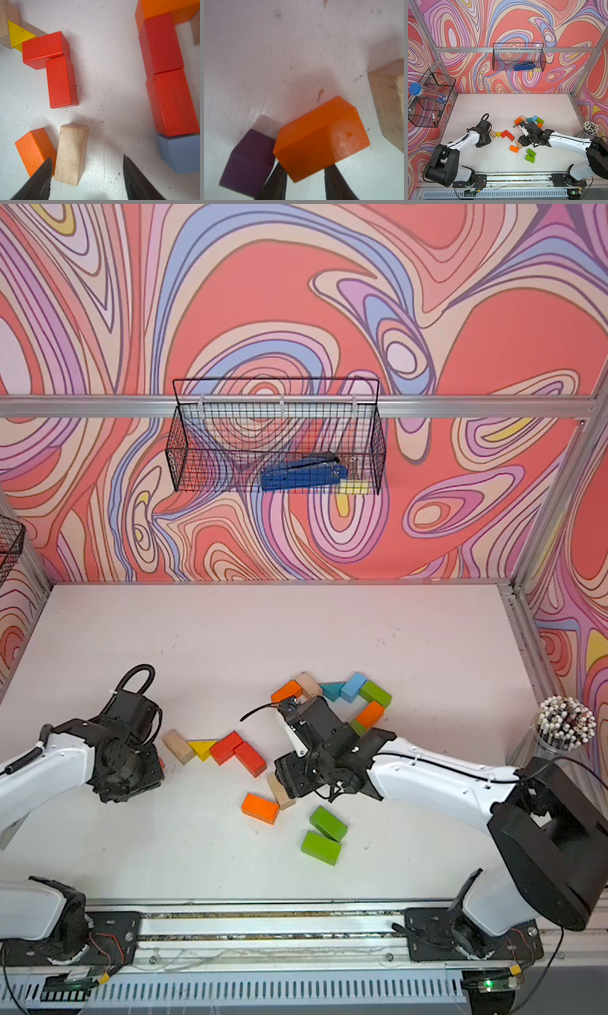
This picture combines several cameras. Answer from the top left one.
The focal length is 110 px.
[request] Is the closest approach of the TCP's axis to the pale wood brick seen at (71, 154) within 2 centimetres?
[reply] No
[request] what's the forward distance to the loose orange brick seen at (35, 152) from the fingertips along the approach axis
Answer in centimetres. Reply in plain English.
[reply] The approach depth from the fingertips to the loose orange brick seen at (35, 152) is about 3.6 centimetres.
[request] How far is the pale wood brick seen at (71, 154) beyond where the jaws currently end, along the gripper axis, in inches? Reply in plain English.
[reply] The remaining forward travel before the fingers are even with the pale wood brick seen at (71, 154) is 1.1 inches.
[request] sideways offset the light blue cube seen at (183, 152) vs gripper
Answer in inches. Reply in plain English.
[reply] The horizontal offset in the image from the tool tip to the light blue cube seen at (183, 152) is 3.5 inches to the right.
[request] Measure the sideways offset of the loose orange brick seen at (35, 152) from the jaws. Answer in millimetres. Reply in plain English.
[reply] The arm's lateral step to align the jaws with the loose orange brick seen at (35, 152) is 70 millimetres to the left.
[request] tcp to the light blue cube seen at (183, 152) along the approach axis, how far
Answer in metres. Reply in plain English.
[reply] Projected onto the approach axis, the distance from the fingertips to the light blue cube seen at (183, 152) comes to 0.012 metres.
